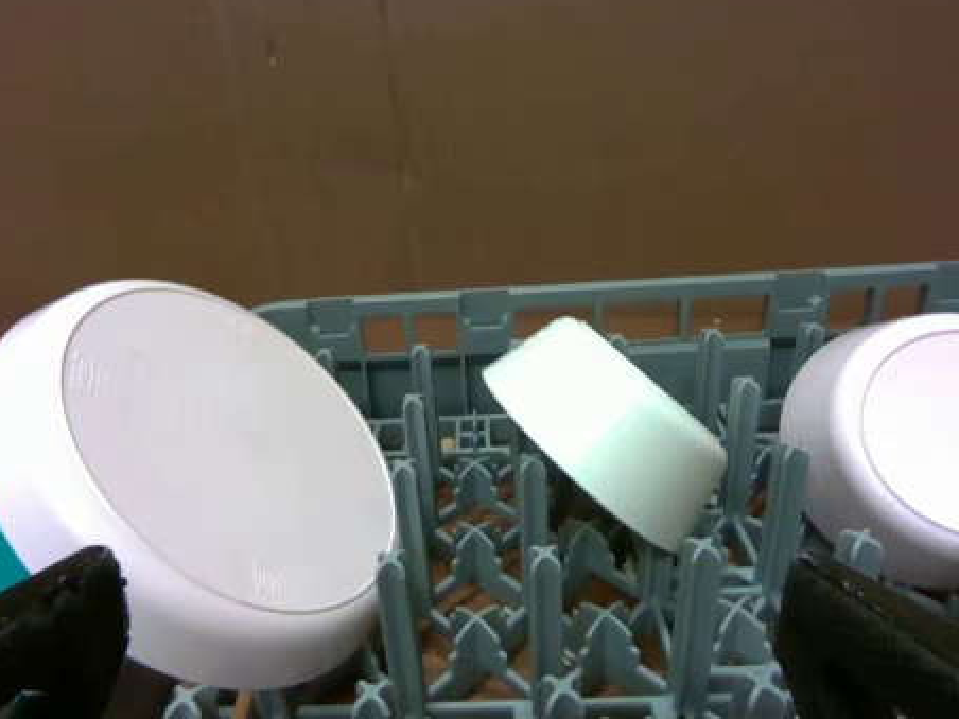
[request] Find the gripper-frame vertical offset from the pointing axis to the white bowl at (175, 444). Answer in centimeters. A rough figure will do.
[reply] Down: 7 cm.
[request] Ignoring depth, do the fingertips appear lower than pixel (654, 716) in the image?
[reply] No.
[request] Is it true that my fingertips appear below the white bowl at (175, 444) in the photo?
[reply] Yes.
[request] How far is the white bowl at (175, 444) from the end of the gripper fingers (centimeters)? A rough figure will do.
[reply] Roughly 18 cm.
